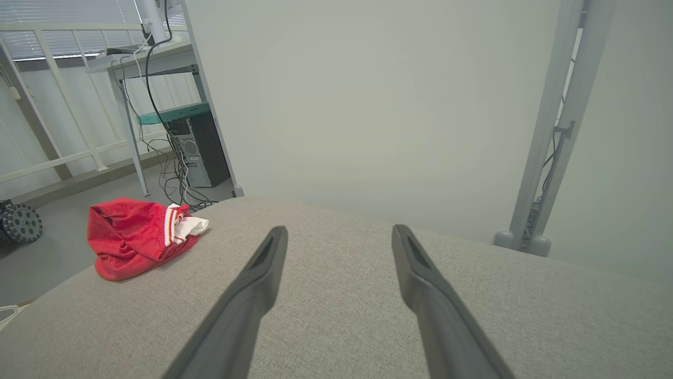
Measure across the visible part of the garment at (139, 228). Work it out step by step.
Actual size: about 11.6 cm
Edge pixels: (131, 199), (151, 269)
Size in pixels = sqrt((151 - 131)^2 + (269 - 199)^2) = 73 px
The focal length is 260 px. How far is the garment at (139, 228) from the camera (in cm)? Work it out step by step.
Distance from the camera = focal length * actual size / size in pixels = 260 * 11.6 / 73 = 41.3 cm
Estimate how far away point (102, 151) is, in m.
2.267
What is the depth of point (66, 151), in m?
2.081
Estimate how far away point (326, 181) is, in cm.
85.5
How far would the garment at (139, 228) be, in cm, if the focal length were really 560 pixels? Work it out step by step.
Distance from the camera = focal length * actual size / size in pixels = 560 * 11.6 / 73 = 89.0 cm
